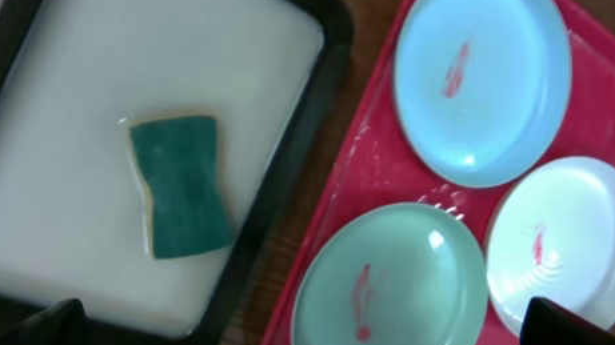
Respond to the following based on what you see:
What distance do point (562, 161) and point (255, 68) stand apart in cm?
29.8

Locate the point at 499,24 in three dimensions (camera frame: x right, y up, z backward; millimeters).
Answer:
(164, 127, -367)

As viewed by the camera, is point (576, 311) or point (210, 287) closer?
point (210, 287)

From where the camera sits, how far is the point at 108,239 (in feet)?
0.921

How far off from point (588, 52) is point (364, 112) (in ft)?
0.830

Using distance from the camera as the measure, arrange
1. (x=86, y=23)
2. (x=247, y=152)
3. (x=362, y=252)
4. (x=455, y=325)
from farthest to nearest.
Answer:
(x=455, y=325)
(x=362, y=252)
(x=247, y=152)
(x=86, y=23)

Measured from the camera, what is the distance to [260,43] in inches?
11.84

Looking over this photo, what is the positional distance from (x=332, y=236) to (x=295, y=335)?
0.264ft

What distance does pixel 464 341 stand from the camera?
0.395m

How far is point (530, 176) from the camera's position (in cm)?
39.4

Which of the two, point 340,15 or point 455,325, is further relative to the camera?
point 455,325

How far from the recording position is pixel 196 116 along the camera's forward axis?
28.8 cm

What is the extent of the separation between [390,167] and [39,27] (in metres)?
0.259

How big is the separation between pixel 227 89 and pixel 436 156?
181mm

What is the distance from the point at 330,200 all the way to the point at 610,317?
34.6 cm

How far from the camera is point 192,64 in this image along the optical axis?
0.939ft

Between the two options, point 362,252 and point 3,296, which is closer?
point 3,296

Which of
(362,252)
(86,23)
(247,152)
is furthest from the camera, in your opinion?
(362,252)

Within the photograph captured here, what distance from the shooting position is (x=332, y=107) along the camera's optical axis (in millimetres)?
328

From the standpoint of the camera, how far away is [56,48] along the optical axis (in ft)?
0.842

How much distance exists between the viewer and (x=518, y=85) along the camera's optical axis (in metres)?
0.384

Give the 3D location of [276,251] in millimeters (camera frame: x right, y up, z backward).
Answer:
(-23, -59, -325)

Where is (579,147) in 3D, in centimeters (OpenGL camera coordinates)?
(27.1, 2.5, -42.8)
